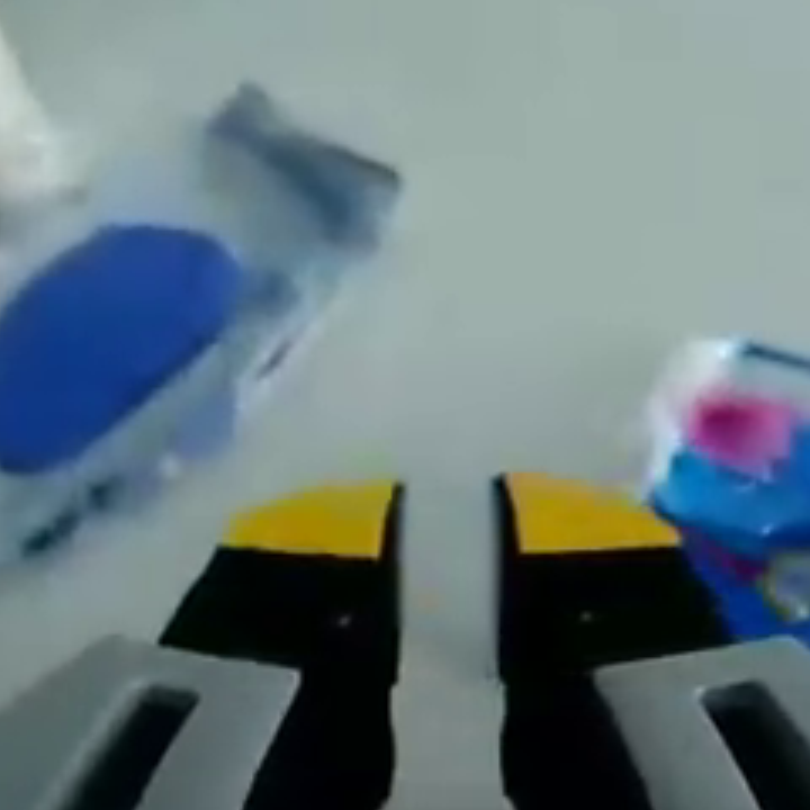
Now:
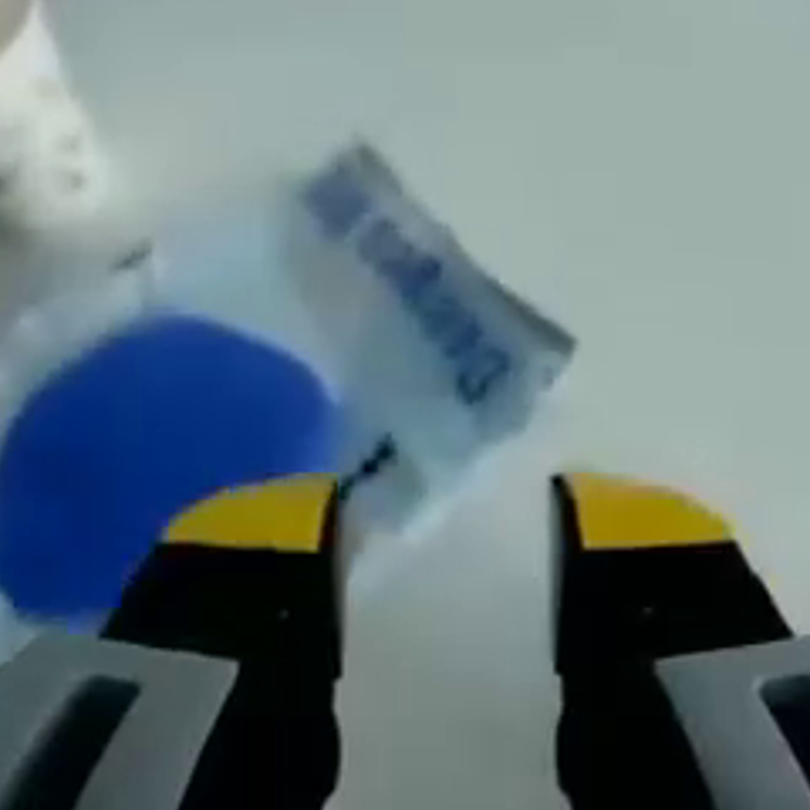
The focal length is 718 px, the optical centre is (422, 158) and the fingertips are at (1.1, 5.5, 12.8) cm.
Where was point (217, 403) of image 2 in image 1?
[151, 281]
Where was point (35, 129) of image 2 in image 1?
out of view
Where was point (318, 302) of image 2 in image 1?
[223, 194]
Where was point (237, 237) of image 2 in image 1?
[160, 163]
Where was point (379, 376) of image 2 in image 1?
[271, 235]
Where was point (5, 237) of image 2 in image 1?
out of view
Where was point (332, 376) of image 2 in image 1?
[235, 242]
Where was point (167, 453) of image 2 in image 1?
[115, 327]
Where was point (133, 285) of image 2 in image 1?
[81, 212]
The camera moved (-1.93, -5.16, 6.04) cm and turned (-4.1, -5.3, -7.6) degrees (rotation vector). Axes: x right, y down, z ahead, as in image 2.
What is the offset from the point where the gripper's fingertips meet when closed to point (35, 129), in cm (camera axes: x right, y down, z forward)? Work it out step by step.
Same point in image 1: out of view, so can't triangulate
Estimated depth ≈ 20.9 cm
Right of the camera ≈ -12.6 cm
Down from the camera ≈ -0.9 cm
Offset = (right, down, depth) - fingertips = (-12.6, -0.9, 20.9) - (1.1, 5.5, 12.8) = (-13.7, -6.4, 8.1) cm
Between the fingers? no
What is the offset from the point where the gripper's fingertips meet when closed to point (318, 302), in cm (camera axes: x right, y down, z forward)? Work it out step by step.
Same point in image 1: (223, 194)
Lens distortion: small
Without the rotation = (223, 194) rotated by (4.1, 5.3, 7.6) degrees = (293, 121)
Disparity in y = 121 - 302 = -181 px
Pixels from centre = 121 - 158 = -37 px
Depth = (focal length * move down - pixels from centre * move ahead) / disparity = (718 * (-5.16) - (-37) * 6.04) / (-181) = (-3704.88 - (-223.48)) / (-181) = -3481.4 / (-181) = 19.2 cm
Right of the camera = (x - centre x) * depth / focal length = (318 - 422) * 19.2 / 718 = -2.8 cm
Down from the camera = (y - centre y) * depth / focal length = (302 - 158) * 19.2 / 718 = 3.9 cm
Offset = (right, down, depth) - fingertips = (-2.8, 3.9, 19.2) - (1.1, 5.5, 12.8) = (-3.9, -1.6, 6.4) cm
Between the fingers? no
